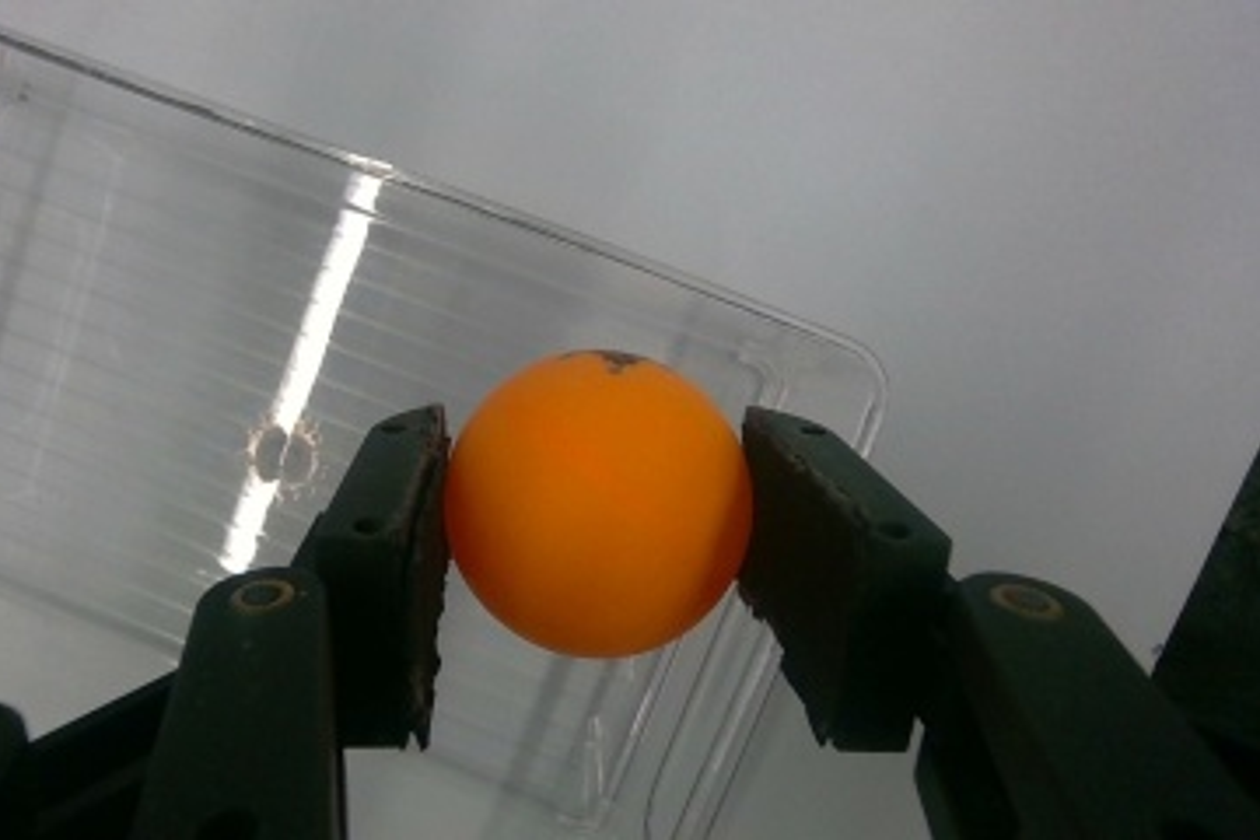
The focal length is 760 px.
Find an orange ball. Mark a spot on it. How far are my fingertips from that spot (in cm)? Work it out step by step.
Where the fingertips would meet: at (593, 470), depth ≈ 11.4 cm
Orange ball: at (596, 505), depth ≈ 7.7 cm
Ahead = object depth - fingertip depth = 7.7 - 11.4 = -3.7 cm
Right of the fingertips ≈ -0.3 cm
Down from the fingertips ≈ 0.1 cm
Distance = √(ahead² + right² + down²) = √((-3.7)² + (-0.3)² + 0.1²) = 3.7 cm
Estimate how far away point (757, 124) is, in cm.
21.4
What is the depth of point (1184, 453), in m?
0.21
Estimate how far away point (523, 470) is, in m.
0.08
